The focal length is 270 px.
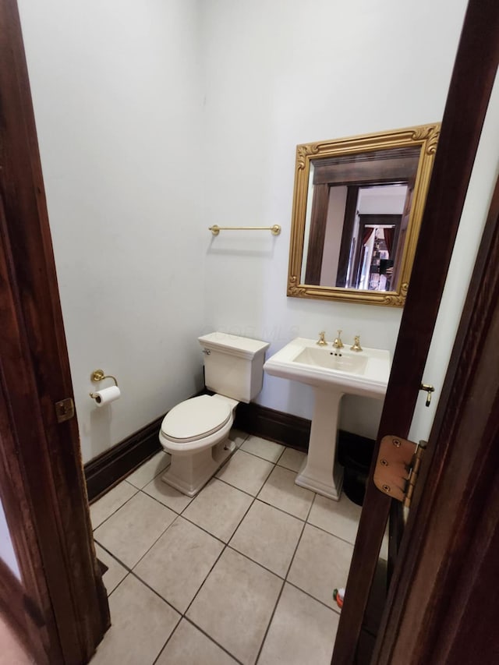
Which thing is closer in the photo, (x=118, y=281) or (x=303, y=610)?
(x=303, y=610)

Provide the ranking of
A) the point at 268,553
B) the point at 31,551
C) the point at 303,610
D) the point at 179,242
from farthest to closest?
the point at 179,242 → the point at 268,553 → the point at 303,610 → the point at 31,551

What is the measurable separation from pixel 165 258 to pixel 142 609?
1653 mm

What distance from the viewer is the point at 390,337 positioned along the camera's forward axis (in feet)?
5.01

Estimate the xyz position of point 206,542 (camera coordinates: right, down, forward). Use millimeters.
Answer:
(-204, 992, 1287)

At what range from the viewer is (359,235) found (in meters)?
1.50

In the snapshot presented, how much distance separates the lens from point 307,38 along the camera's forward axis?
4.63 feet

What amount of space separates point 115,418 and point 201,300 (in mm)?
976

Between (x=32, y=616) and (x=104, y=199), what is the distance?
1.55 m

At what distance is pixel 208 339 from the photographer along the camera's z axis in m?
1.88

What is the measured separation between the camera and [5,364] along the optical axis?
575 millimetres

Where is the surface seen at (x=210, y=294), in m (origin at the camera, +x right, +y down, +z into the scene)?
(-0.29, -0.29, 2.04)

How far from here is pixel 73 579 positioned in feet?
2.56

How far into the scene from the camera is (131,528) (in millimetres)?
1343

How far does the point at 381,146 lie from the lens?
1360 millimetres

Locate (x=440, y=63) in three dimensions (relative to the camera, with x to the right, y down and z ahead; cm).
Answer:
(84, -118, 120)

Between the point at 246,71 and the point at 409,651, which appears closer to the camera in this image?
the point at 409,651

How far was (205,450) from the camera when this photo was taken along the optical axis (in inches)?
62.1

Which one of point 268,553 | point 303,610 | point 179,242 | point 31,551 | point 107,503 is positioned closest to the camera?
point 31,551

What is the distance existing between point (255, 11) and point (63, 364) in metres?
2.07

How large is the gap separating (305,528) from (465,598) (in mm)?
1356

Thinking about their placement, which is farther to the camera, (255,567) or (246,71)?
(246,71)

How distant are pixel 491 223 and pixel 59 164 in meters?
1.45
